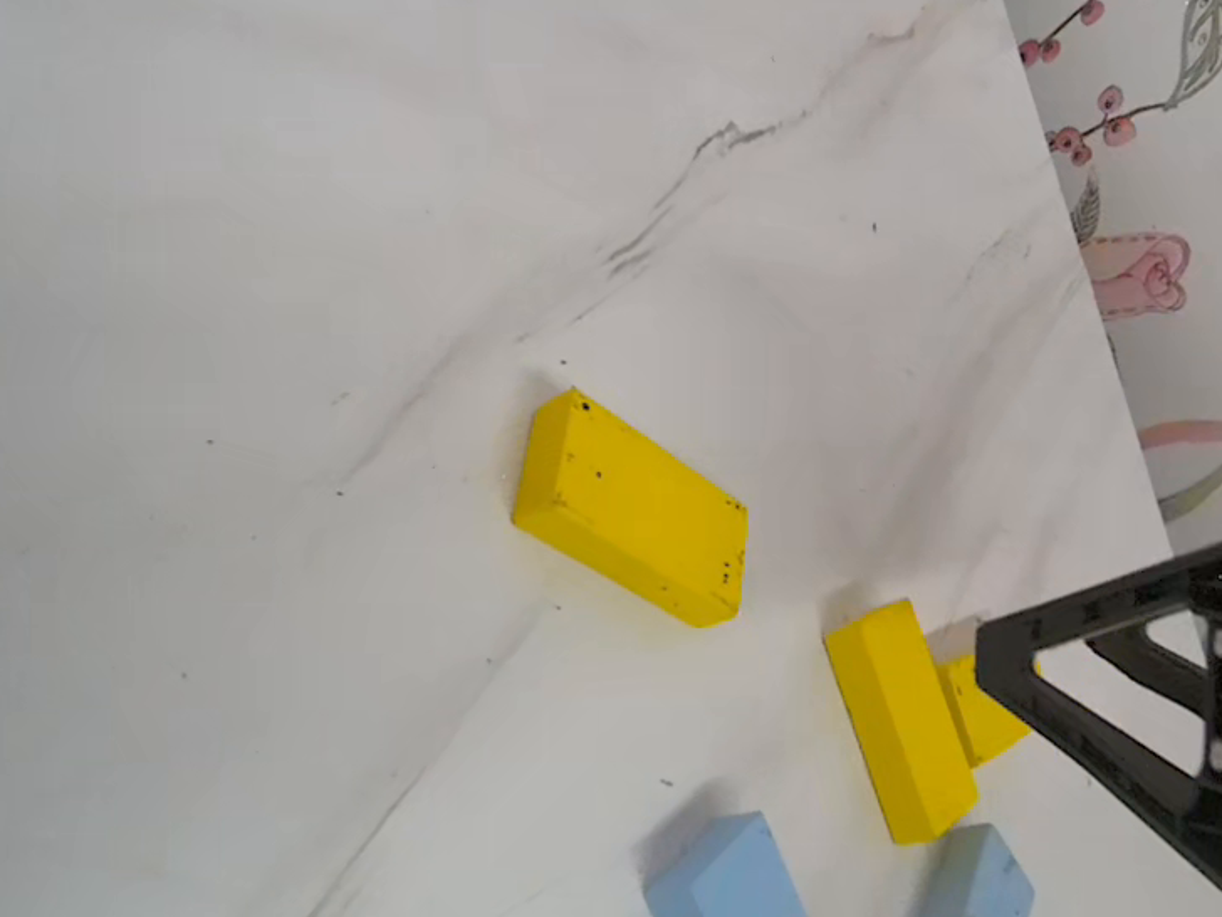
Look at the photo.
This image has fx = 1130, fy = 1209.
Operator: Is the yellow block at column 608, row 503 less broad than 8 centimetres? Reply YES or NO.
Robot: YES
Operator: Looking at the frame, which way is the yellow block at column 608, row 503 from the small blue block at column 731, row 907, up or down?
Robot: up
